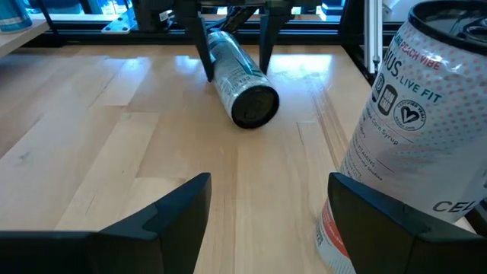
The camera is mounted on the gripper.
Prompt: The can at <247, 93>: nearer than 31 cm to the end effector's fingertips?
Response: yes

